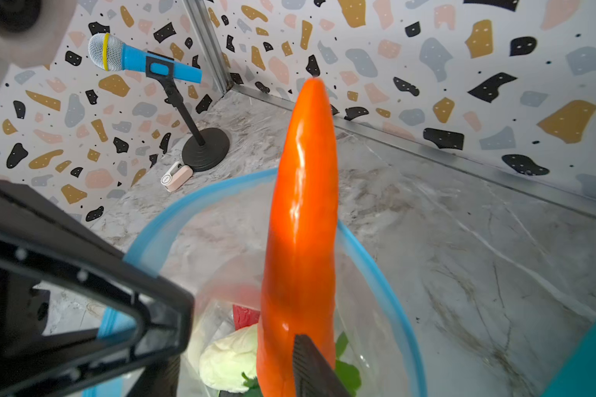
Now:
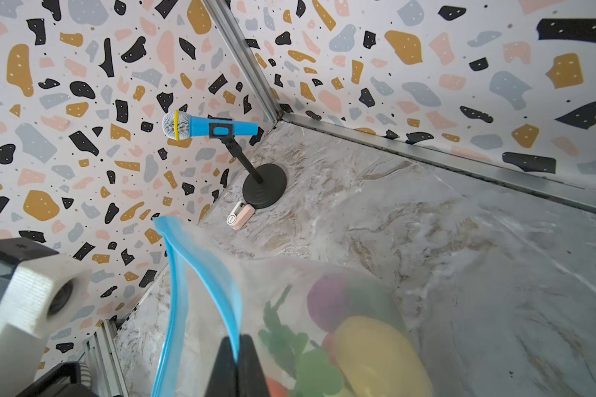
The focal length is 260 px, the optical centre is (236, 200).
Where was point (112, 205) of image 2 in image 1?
[19, 145]
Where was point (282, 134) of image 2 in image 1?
[230, 102]
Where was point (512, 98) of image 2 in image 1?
[436, 68]
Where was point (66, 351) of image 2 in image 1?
out of view
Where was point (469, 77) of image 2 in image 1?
[403, 44]
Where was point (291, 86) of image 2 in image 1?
[242, 51]
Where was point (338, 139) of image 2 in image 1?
[284, 110]
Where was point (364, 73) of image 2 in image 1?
[312, 36]
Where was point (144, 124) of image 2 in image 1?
[69, 54]
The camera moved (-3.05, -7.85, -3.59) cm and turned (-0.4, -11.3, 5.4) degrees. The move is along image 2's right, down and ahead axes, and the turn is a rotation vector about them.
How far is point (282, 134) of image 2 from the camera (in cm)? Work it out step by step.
Same point in image 1: (230, 102)
Lens distortion: small, but non-square pixels can throw off triangulation
Depth by eye ≈ 69.6 cm
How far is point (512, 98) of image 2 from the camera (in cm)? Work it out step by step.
Same point in image 1: (436, 68)
Lens distortion: small, but non-square pixels can throw off triangulation
Depth by eye ≈ 33.6 cm
